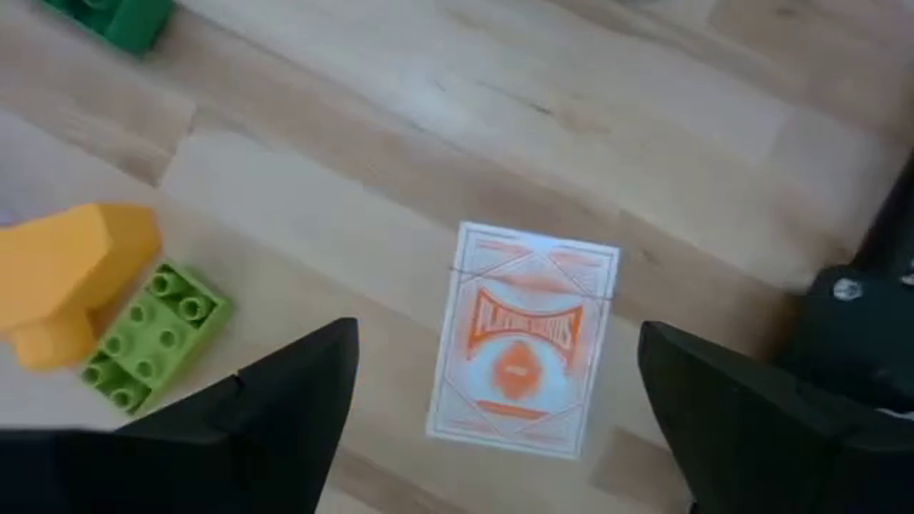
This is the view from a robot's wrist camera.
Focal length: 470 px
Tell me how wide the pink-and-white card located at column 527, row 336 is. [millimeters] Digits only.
71

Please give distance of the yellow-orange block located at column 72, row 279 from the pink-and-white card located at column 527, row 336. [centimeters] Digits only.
18.7

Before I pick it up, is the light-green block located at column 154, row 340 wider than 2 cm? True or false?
true

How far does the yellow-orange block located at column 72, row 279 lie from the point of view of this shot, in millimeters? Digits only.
181

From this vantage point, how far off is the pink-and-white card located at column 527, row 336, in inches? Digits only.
8.2

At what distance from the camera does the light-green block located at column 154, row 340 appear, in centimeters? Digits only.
19.1

